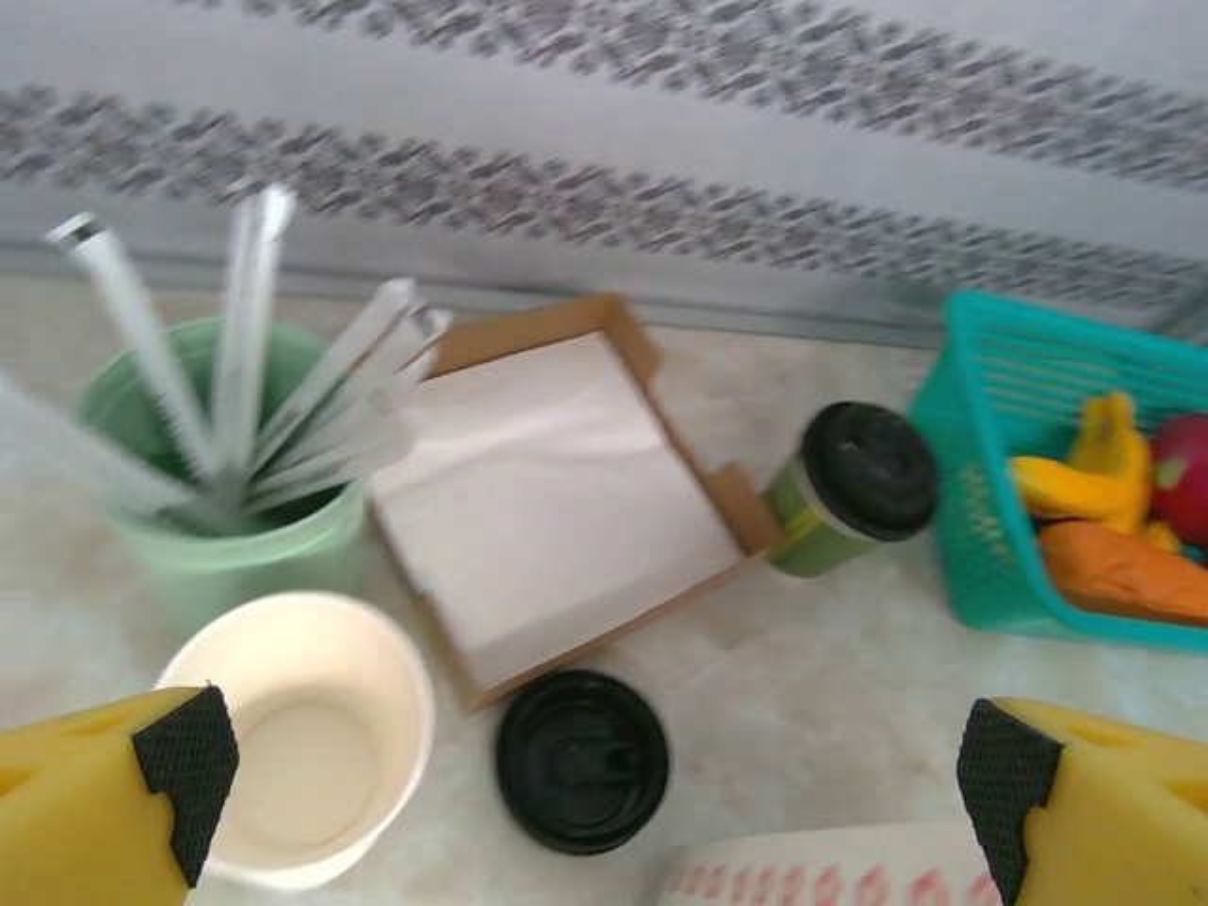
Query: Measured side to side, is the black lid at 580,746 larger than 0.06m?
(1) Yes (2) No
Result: 1
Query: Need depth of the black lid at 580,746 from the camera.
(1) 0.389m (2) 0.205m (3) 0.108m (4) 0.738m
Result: 1
